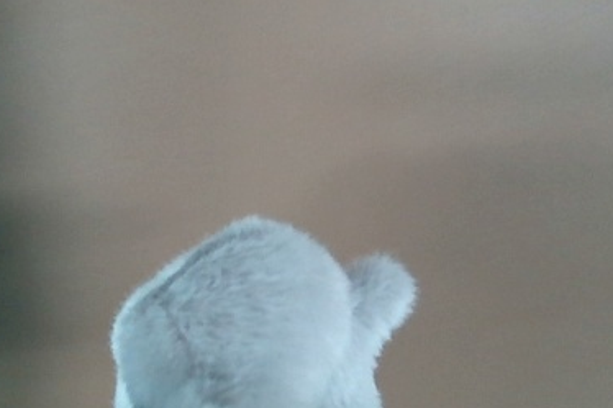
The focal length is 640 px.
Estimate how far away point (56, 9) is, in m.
0.361
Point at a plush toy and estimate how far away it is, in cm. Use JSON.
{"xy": [246, 346], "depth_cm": 13.2}
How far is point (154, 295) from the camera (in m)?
0.141
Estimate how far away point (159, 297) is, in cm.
14.1
